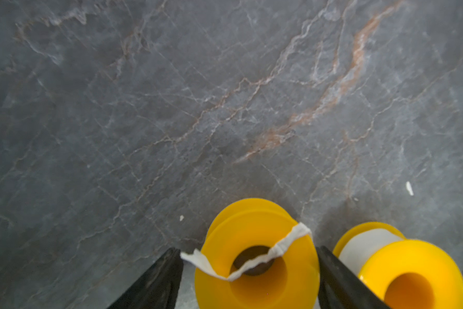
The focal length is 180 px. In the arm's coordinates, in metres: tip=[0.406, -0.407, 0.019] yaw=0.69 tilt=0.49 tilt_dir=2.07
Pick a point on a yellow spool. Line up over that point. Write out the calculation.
Yellow spool: pixel (412, 274)
Spot straight below the gripper: (244, 245)
Gap right in the picture ≈ 0.086 m
Gap up in the picture ≈ -0.009 m
Picture right, in the arm's axes = (cos(yaw), sin(yaw)) = (cos(0.69), sin(0.69)) = (0.771, 0.637)
Picture up, in the arm's axes = (-sin(yaw), cos(yaw)) = (-0.637, 0.771)
Move = gap right · picture right + gap up · picture up = 0.086 · (0.771, 0.637) + (-0.009) · (-0.637, 0.771) = (0.072, 0.048) m
Goal = tip + move = (0.406, -0.407) + (0.072, 0.048) = (0.478, -0.359) m
Length of the move = √(0.072² + 0.048²) = 0.087 m
Lined up before moving (within 0.02 m)? 0.087 ≥ 0.02, so no
